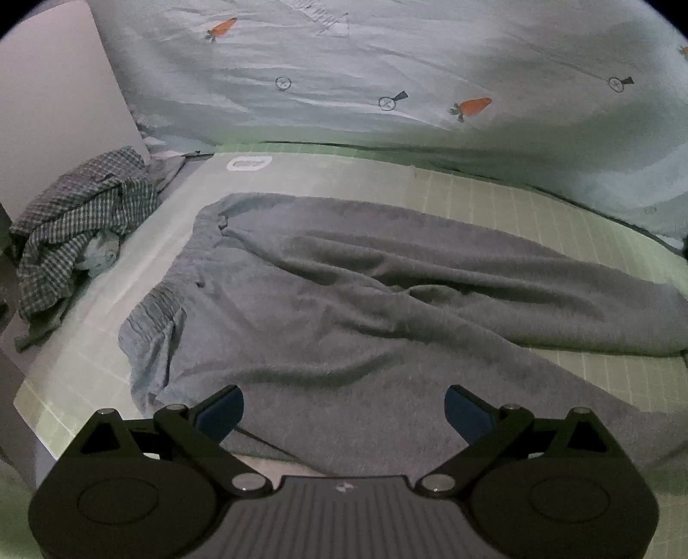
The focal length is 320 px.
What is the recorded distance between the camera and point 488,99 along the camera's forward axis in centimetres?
37.7

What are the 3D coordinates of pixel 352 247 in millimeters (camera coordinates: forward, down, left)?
(354, -72, -8)

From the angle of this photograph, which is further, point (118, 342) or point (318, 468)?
point (118, 342)

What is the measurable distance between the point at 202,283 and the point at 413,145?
413mm

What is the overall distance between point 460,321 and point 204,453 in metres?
0.268

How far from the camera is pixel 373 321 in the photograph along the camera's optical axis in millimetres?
303

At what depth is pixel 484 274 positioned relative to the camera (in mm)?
331

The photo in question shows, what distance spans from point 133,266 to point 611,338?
65.3 centimetres

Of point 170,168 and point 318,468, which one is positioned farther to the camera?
point 170,168

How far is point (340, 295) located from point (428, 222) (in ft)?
0.603

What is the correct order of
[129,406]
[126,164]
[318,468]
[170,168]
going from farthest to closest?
[170,168] → [126,164] → [129,406] → [318,468]

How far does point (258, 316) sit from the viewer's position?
0.321 m

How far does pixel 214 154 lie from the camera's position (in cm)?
59.6

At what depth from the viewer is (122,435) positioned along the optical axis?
2.72 inches

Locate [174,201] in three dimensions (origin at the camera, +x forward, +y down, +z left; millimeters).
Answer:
(498, -202, 313)

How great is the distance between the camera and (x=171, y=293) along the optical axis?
339 millimetres

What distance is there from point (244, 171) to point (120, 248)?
26.5 cm

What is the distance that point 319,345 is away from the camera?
295 millimetres

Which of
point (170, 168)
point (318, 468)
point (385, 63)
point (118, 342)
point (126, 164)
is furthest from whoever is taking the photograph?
point (170, 168)

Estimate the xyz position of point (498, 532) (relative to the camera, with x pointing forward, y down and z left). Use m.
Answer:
(0.041, 0.039, -0.027)

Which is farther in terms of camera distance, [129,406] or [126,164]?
[126,164]

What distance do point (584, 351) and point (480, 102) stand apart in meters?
0.390

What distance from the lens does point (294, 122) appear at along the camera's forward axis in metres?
0.503
